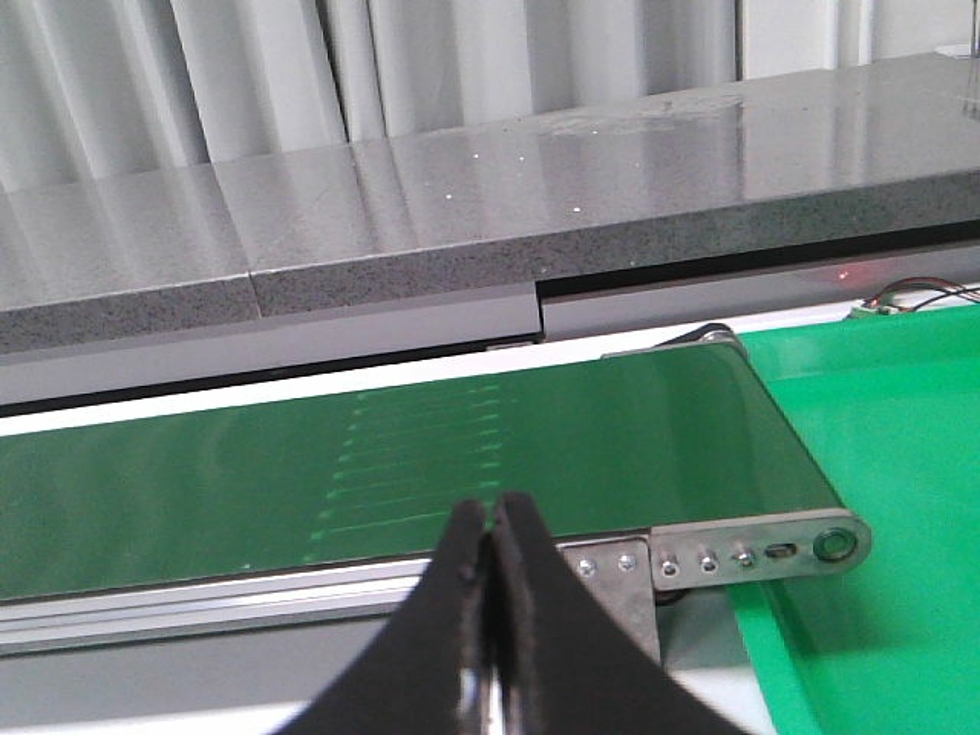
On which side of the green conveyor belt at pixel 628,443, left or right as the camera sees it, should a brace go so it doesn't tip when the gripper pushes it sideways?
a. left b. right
b
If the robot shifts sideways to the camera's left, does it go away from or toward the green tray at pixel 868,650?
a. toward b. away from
b
